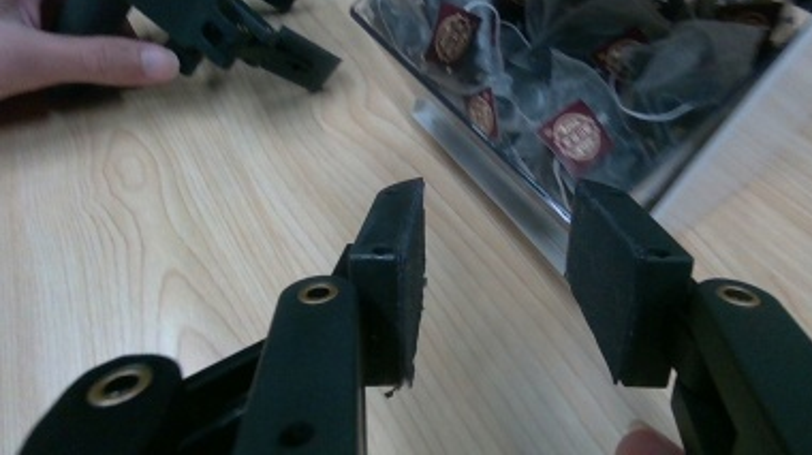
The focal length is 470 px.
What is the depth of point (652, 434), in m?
0.161
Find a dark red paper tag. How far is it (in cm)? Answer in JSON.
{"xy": [573, 135], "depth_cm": 14.6}
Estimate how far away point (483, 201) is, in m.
0.225
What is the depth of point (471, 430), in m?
0.161
